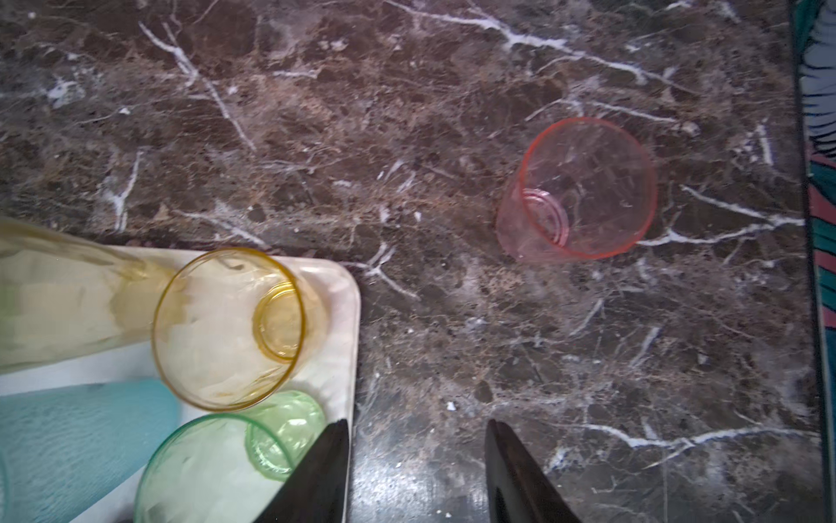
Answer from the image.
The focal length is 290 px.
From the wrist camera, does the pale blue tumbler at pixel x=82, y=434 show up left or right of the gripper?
left
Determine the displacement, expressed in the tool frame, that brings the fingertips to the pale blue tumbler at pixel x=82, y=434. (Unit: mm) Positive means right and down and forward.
(-183, 62, 48)
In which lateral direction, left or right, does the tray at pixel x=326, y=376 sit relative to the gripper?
left
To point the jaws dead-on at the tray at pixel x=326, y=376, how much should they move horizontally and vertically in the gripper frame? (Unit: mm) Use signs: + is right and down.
(-71, 98)
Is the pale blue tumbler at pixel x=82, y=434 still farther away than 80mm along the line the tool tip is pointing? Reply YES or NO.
NO
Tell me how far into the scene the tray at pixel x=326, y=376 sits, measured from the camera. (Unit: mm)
247
